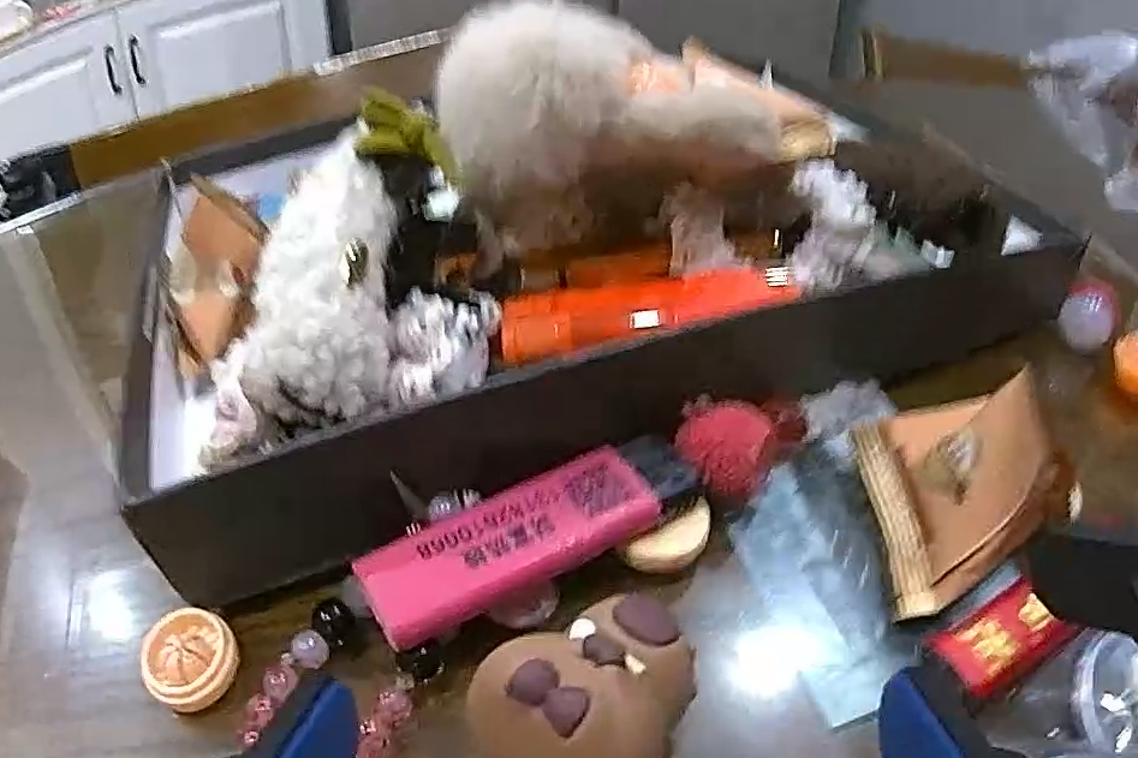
To have a horizontal scan of the image reach the brown capybara toy only after the orange slice token at [191, 660], should it begin at the right or left edge?
Answer:
left
To crop this photo so the brown capybara toy stays in but the orange slice token at [191, 660] is cut off, which side should I trim from, right or left?
Answer:
left
If a gradient fades the image to black at its top edge, which of the brown capybara toy or the pink lighter would be dimmed more?
Answer:
the pink lighter
